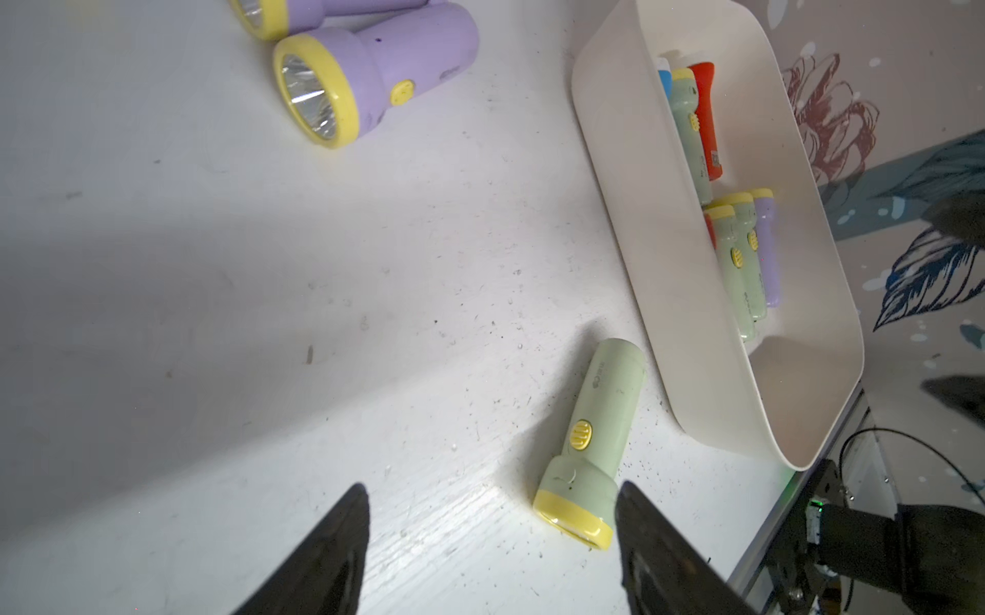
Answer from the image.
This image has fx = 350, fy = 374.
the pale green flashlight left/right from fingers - Right 64 millimetres
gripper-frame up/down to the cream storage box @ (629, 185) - Up 41 millimetres
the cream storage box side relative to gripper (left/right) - Right
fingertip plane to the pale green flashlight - 91 millimetres
